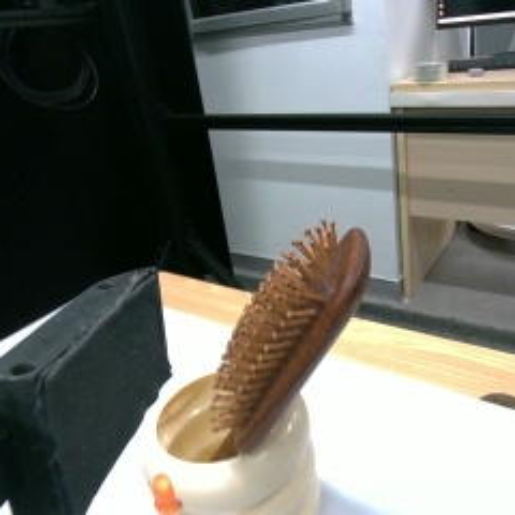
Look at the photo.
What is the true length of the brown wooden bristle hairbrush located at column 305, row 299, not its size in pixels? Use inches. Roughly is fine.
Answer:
Somewhere around 5 inches.
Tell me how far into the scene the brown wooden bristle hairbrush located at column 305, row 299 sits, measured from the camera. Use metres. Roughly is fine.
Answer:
That's 0.20 metres.
